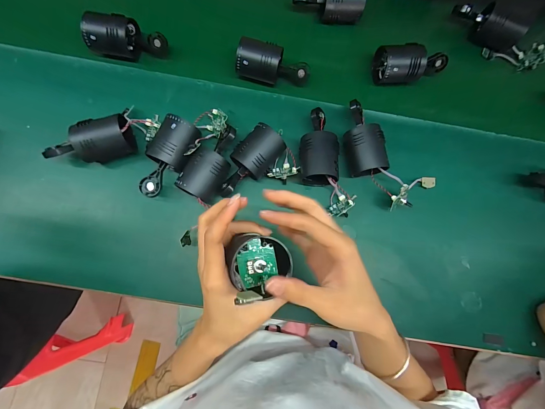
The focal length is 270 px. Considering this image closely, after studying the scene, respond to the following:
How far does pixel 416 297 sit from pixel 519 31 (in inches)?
19.21

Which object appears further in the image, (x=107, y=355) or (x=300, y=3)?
(x=107, y=355)

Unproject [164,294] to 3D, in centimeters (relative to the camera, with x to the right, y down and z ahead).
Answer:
(-16.0, 13.3, 39.4)

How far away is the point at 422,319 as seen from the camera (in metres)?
0.40

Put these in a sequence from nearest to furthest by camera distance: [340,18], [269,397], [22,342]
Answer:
1. [269,397]
2. [340,18]
3. [22,342]

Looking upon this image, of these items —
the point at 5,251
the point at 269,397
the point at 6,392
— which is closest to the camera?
the point at 269,397

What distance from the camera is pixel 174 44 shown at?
677mm

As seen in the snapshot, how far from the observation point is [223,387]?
0.882 ft

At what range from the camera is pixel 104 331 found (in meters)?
0.88

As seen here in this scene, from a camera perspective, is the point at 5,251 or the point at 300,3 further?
the point at 300,3

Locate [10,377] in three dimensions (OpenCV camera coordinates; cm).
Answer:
(-51.6, 34.0, 52.4)

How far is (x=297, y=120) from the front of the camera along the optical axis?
0.44 meters

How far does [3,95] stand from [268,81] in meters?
0.41

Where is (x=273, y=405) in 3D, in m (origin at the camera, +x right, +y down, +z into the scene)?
(0.001, 0.181, 0.240)

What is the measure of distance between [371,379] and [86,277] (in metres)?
0.39

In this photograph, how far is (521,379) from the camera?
0.51 meters

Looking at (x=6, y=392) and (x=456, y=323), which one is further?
(x=6, y=392)

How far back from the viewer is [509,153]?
0.46 metres

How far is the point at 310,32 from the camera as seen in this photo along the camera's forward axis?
0.69 metres

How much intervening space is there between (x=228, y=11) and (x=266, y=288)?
726 mm

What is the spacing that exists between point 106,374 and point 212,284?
1175mm

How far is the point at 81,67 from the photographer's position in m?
0.43

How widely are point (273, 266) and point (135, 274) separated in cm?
25.1
